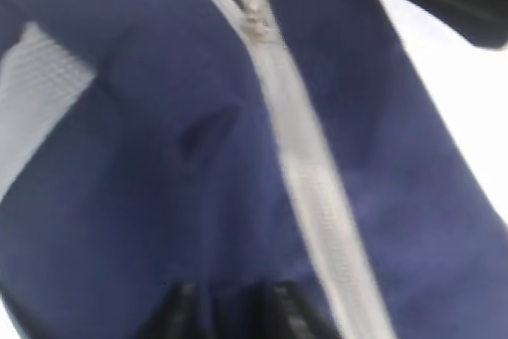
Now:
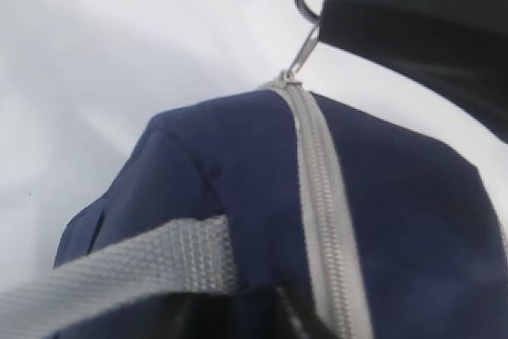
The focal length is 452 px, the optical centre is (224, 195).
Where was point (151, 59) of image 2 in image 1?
out of view
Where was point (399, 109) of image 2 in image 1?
out of view
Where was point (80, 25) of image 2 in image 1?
out of view
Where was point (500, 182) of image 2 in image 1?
[454, 36]
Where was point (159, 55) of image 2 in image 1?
out of view
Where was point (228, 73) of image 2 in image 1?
out of view
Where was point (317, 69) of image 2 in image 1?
out of view
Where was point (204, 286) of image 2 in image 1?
moved
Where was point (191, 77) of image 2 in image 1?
out of view
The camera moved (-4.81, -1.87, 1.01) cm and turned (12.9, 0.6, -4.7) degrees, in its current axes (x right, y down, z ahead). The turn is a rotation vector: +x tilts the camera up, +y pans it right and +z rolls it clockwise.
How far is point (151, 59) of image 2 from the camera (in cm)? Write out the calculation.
Same point in image 1: out of view, so can't triangulate
Depth ~ 35.5 cm
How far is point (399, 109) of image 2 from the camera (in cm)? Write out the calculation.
Same point in image 1: out of view, so can't triangulate
Depth ~ 43.7 cm
